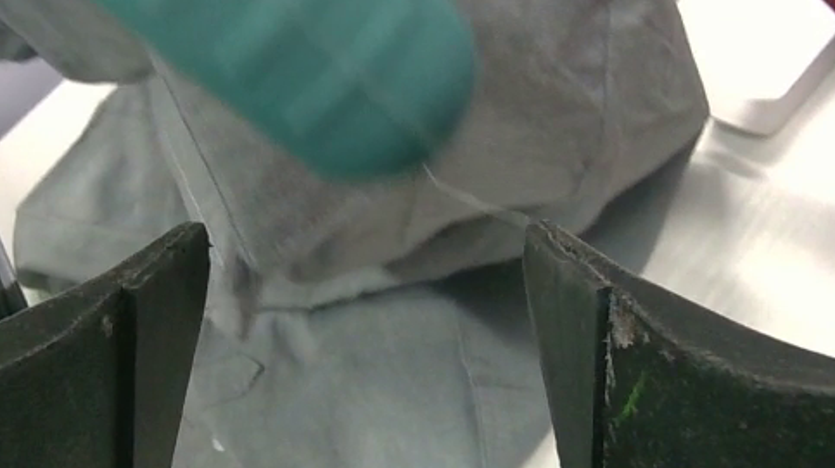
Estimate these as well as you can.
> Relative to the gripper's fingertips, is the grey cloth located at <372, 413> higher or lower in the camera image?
lower
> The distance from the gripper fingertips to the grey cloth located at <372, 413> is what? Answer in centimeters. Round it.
roughly 18 cm
